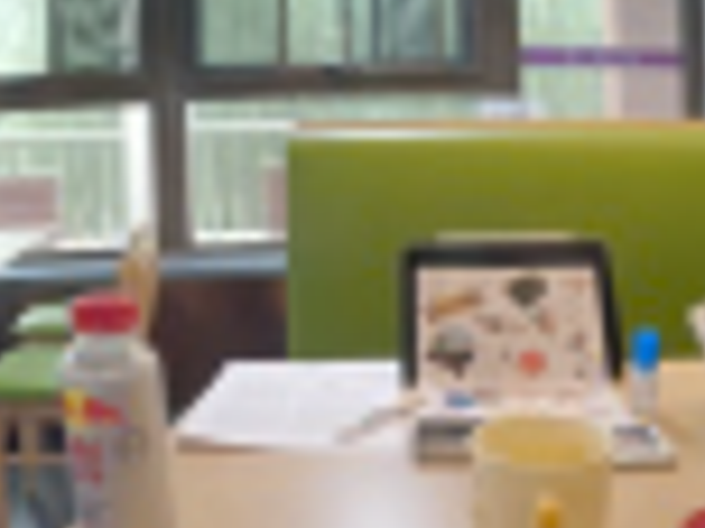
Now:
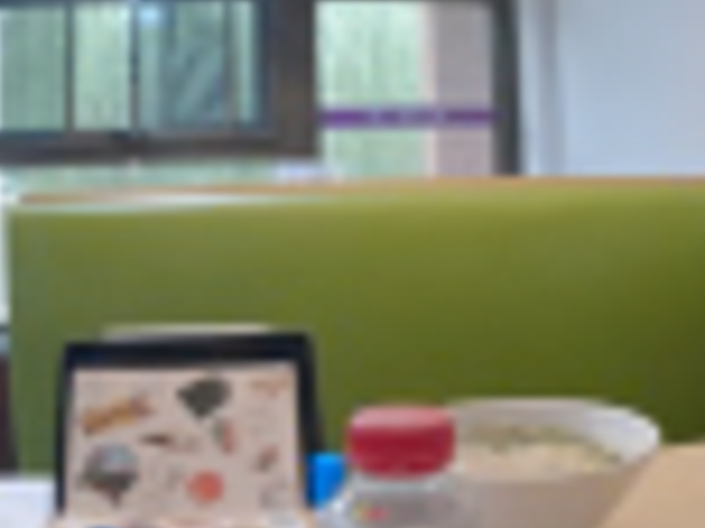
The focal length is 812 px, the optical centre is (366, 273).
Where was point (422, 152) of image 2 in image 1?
[602, 93]
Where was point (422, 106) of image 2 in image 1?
[610, 48]
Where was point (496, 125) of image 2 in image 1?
[684, 68]
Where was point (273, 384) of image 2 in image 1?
[579, 281]
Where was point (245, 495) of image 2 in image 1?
[564, 368]
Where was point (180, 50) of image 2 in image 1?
out of view
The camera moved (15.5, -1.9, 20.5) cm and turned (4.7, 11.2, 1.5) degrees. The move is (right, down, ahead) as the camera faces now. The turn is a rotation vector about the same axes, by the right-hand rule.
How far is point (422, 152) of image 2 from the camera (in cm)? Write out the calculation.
In image 1: (602, 93)
Lens distortion: too large to triangulate
Estimated depth ≈ 338.0 cm
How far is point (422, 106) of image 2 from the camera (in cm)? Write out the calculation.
In image 1: (610, 48)
Lens distortion: too large to triangulate
Estimated depth ≈ 336.9 cm
